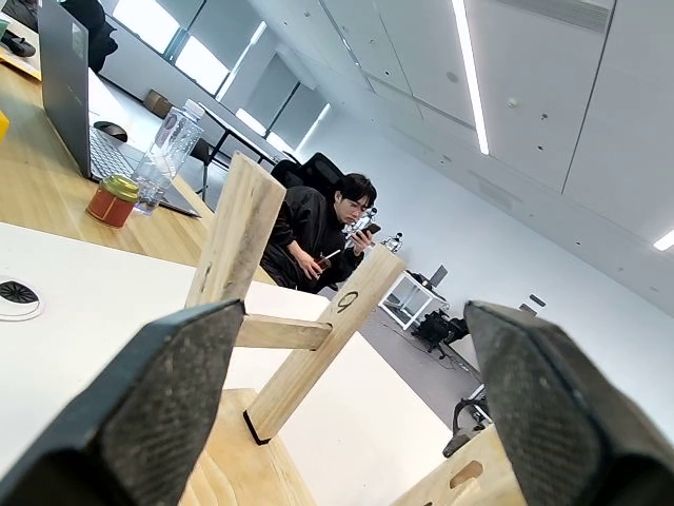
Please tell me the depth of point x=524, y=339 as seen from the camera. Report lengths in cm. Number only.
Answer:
6.5
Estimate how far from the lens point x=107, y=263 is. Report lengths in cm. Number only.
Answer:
39.6
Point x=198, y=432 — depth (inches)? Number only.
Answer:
2.8
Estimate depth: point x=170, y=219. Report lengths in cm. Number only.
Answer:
62.9
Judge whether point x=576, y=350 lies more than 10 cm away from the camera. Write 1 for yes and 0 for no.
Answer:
0
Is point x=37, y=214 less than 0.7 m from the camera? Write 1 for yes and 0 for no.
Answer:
1
